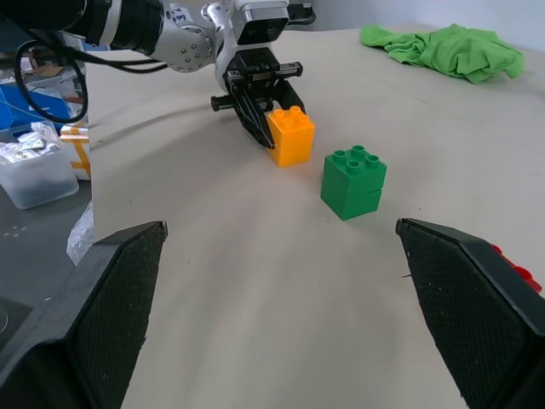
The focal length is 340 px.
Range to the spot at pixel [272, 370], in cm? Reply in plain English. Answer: It's roughly 15.7 cm from the lens.
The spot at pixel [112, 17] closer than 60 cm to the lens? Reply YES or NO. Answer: YES
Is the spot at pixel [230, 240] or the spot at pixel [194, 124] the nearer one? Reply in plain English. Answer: The spot at pixel [230, 240] is in front.
